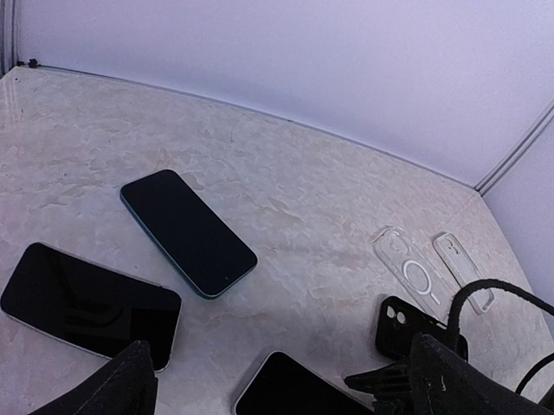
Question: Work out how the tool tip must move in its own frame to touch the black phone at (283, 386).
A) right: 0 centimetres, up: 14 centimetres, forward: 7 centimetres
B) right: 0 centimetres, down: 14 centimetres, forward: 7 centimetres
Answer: B)

